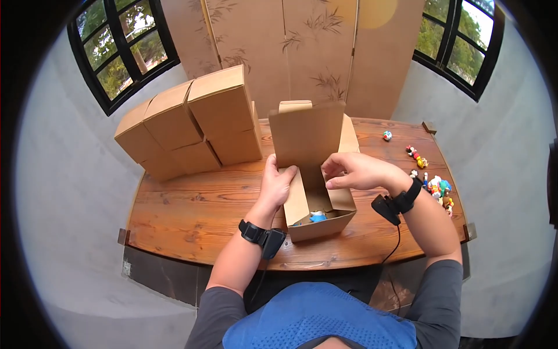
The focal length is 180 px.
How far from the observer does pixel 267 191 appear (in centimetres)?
36.1

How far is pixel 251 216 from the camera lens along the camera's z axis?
357 mm

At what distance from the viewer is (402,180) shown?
0.852 feet

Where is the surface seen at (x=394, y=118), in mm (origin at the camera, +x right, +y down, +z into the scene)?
(811, -505, 1156)

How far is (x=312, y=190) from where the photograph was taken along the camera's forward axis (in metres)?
0.516

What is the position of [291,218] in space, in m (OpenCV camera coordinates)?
(0.002, 0.073, 0.362)

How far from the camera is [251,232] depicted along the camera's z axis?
0.344m

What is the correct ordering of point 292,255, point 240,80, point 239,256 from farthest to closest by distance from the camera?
point 292,255, point 240,80, point 239,256

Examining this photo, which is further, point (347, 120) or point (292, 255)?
point (347, 120)

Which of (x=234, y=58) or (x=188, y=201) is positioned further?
(x=234, y=58)

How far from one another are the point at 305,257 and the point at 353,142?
41.0cm

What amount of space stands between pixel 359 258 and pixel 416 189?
278 millimetres

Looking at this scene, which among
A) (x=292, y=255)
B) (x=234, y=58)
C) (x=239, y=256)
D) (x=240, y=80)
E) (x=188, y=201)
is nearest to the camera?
(x=239, y=256)

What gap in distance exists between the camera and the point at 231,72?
0.393 meters

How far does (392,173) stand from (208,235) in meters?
0.513

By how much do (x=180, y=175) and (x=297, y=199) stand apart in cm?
50.6

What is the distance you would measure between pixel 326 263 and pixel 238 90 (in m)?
0.500

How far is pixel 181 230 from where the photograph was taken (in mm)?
501

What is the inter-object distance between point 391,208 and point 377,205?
0.092 ft

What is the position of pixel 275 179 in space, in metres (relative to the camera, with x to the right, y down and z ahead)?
(-0.031, -0.009, 0.370)

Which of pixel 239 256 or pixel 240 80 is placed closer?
pixel 239 256

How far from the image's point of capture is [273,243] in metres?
0.347

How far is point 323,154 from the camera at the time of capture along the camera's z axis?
416 millimetres
